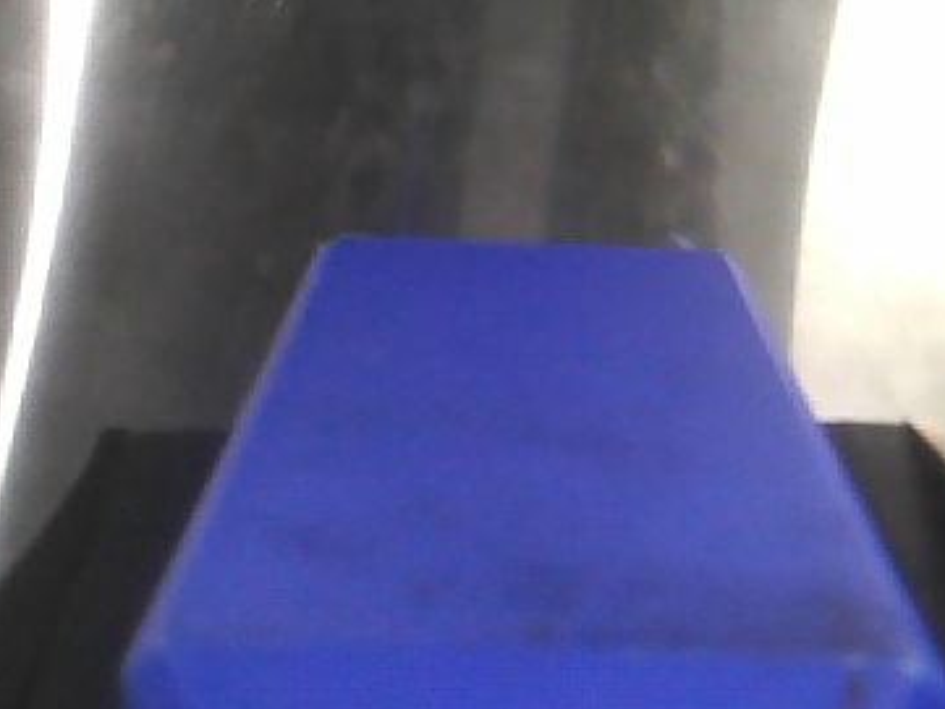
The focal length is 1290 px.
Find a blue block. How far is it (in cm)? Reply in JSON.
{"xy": [532, 561], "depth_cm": 7.3}
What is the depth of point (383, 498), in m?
0.078
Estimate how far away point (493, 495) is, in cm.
7.9
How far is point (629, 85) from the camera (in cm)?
24.8
